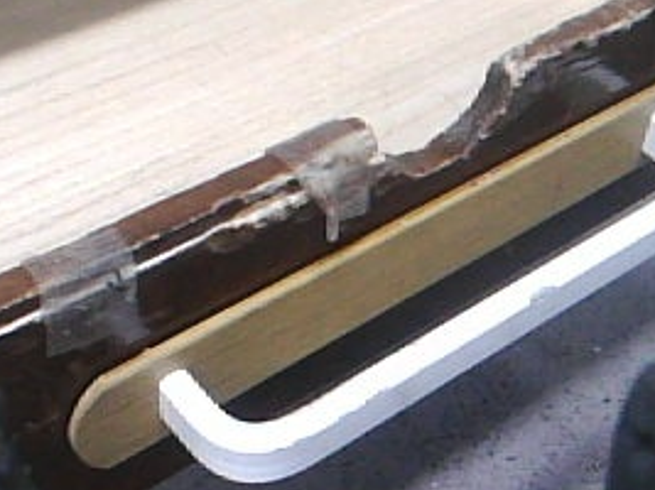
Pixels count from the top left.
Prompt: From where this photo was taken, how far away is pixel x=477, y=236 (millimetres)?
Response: Pixel x=477, y=236 has a depth from the camera of 300 mm.

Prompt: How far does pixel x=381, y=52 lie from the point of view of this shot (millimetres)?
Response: The z-distance from the camera to pixel x=381, y=52 is 395 mm.

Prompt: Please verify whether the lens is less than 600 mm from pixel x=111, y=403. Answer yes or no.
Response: yes

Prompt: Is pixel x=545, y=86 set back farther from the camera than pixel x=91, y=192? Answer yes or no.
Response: no

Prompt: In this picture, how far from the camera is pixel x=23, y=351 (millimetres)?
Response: The range from the camera to pixel x=23, y=351 is 228 mm.

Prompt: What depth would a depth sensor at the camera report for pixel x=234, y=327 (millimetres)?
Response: Along the camera's viewing axis, pixel x=234, y=327 is 259 mm out.

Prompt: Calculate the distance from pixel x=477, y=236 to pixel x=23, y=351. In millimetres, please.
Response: Between pixel x=477, y=236 and pixel x=23, y=351, the distance is 121 mm.

